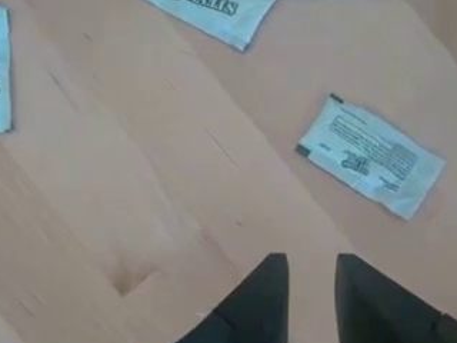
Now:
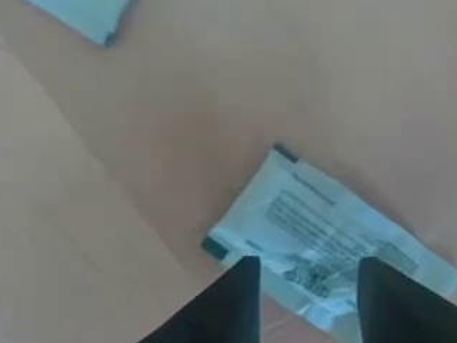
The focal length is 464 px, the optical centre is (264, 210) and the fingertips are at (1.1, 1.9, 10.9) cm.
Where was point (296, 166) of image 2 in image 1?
[342, 105]
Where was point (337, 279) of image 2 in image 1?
[372, 164]
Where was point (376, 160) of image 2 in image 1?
[386, 99]
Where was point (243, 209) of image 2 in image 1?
[316, 126]
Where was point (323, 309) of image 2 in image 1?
[366, 183]
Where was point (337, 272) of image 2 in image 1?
[371, 160]
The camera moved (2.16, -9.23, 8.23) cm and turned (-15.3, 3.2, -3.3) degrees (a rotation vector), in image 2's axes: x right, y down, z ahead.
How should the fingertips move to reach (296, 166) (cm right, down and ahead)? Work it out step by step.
In image 1: (342, 105)
Lens distortion: small
Without the rotation = (342, 105) rotated by (15.3, -3.2, 3.3) degrees = (332, -31)
Disparity in y = -31 − 166 = -197 px
Pixels from centre = -31 − 210 = -241 px
Depth = (focal length × move down − pixels from centre × move ahead) ÷ disparity = (464 × (-9.23) − (-241) × 8.23) ÷ (-197) = (-4282.72 − (-1983.43)) ÷ (-197) = -2299.29 ÷ (-197) = 11.7 cm
Right of the camera = (x − centre x) × depth ÷ focal length = (296 − 264) × 11.7 ÷ 464 = 0.8 cm
Down from the camera = (y − centre y) × depth ÷ focal length = (166 − 210) × 11.7 ÷ 464 = -1.1 cm
Offset = (right, down, depth) − fingertips = (0.8, -1.1, 11.7) − (1.1, 1.9, 10.9) = (-0.3, -3.0, 0.8) cm
Between the fingers? no
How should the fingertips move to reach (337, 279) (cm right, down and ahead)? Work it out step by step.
In image 1: (372, 164)
Lens distortion: small
Without the rotation = (372, 164) rotated by (15.3, -3.2, 3.3) degrees = (357, 40)
Disparity in y = 40 − 279 = -239 px
Pixels from centre = 40 − 210 = -170 px
Depth = (focal length × move down − pixels from centre × move ahead) ÷ disparity = (464 × (-9.23) − (-170) × 8.23) ÷ (-239) = (-4282.72 − (-1399.1)) ÷ (-239) = -2883.62 ÷ (-239) = 12.1 cm
Right of the camera = (x − centre x) × depth ÷ focal length = (337 − 264) × 12.1 ÷ 464 = 1.9 cm
Down from the camera = (y − centre y) × depth ÷ focal length = (279 − 210) × 12.1 ÷ 464 = 1.8 cm
Offset = (right, down, depth) − fingertips = (1.9, 1.8, 12.1) − (1.1, 1.9, 10.9) = (0.8, -0.1, 1.2) cm
Between the fingers? maybe
